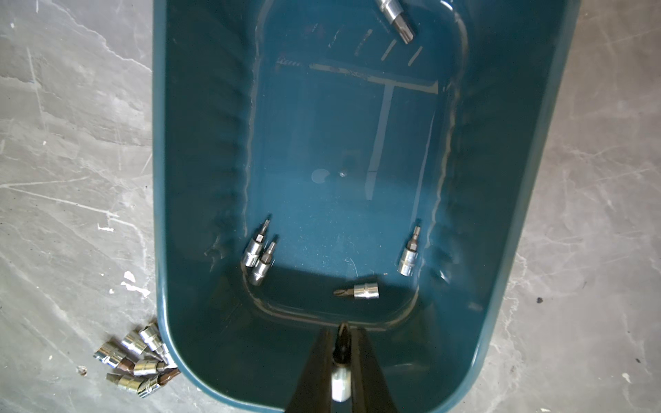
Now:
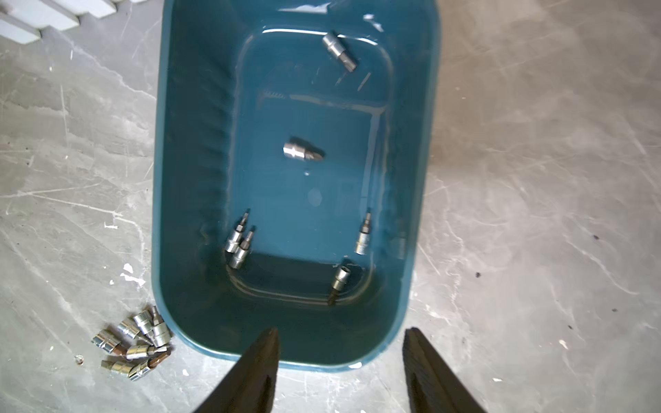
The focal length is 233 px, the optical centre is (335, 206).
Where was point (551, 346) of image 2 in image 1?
[612, 379]
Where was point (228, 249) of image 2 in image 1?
[247, 263]
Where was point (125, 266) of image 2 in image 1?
[126, 275]
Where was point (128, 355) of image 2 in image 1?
[135, 371]
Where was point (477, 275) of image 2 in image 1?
[539, 300]
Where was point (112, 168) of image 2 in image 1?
[102, 159]
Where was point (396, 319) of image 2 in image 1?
[467, 378]
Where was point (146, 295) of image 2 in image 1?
[151, 307]
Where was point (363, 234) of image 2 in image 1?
[409, 252]
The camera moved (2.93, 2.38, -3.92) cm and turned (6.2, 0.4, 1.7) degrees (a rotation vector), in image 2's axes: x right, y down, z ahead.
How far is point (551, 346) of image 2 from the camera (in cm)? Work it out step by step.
In image 1: (612, 379)
Lens distortion: small, but non-square pixels can throw off triangulation
Estimated depth ≈ 21.6 cm
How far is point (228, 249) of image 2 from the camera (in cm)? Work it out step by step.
In image 1: (247, 263)
Lens distortion: small
Corrected for the turn = (247, 263) rotated by (-6.2, -0.4, -1.7) degrees = (244, 294)
Disparity in y = 294 - 249 = 45 px
Pixels from centre = 294 - 206 = 88 px
Depth = (focal length × move down - pixels from centre × move ahead) / disparity = (233 × 2.38 - 88 × (-3.92)) / 45 = (554.54 - (-344.96)) / 45 = 899.5 / 45 = 20.0 cm
